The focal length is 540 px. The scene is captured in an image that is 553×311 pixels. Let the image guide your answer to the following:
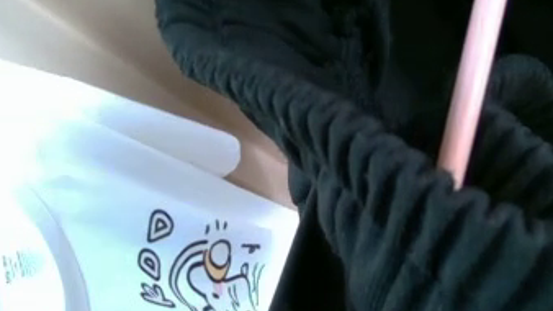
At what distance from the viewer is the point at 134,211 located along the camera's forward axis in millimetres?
524

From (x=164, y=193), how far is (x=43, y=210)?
151 mm

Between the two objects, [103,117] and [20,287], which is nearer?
[20,287]

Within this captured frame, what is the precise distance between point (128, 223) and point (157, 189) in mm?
59

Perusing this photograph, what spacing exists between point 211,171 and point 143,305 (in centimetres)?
23.0

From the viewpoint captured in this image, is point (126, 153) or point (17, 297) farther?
point (126, 153)

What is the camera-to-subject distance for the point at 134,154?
0.557 m

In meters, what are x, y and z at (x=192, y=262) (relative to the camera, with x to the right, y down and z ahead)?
(-0.090, 0.117, 0.594)

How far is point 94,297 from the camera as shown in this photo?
0.426 m

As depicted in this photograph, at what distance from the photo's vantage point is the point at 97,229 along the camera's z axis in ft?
1.565

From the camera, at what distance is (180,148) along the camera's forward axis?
624mm

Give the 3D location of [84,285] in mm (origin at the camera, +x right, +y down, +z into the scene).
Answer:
(-144, 99, 420)

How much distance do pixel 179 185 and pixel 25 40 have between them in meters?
0.207

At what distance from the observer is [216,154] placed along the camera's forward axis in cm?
67.1

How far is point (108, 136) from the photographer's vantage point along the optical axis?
0.535 metres

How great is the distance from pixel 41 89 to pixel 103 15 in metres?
0.199

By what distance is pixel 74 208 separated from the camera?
0.465 meters

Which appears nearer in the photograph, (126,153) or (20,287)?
(20,287)

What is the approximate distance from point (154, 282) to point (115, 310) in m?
0.091

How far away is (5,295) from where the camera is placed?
0.368 meters

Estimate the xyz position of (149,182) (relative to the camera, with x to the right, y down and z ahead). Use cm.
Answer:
(-12.6, 2.7, 55.9)
